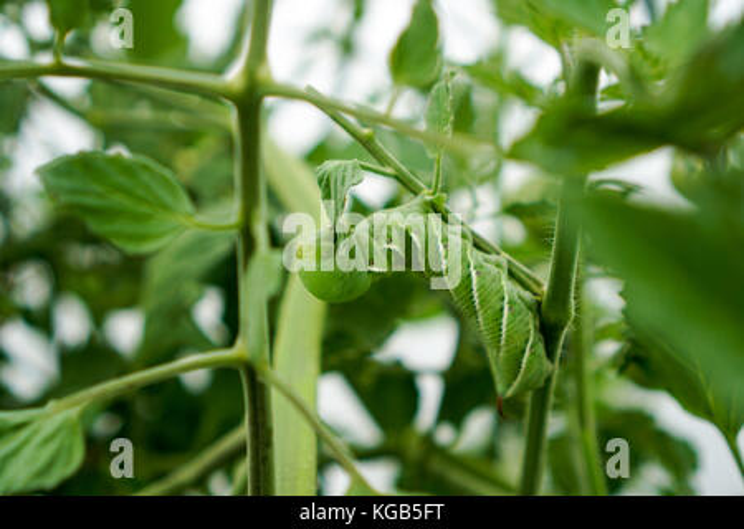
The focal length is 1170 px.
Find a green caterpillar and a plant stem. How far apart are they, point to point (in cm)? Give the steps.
Green caterpillar: at (465, 290), depth ≈ 34.9 cm
Plant stem: at (556, 300), depth ≈ 35.2 cm
Difference in the image plane ≈ 2.8 cm
Depth difference = 35.2 − 34.9 = 0.3 cm
Total distance = √(difference in the image plane² + depth difference²) = √(2.8² + 0.3²) = 2.8 cm
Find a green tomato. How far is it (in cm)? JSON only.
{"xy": [334, 281], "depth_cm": 32.9}
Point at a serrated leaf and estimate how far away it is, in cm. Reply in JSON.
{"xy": [121, 197], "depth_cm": 41.3}
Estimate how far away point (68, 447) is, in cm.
40.2
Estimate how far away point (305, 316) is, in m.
0.50
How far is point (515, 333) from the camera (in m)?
0.34
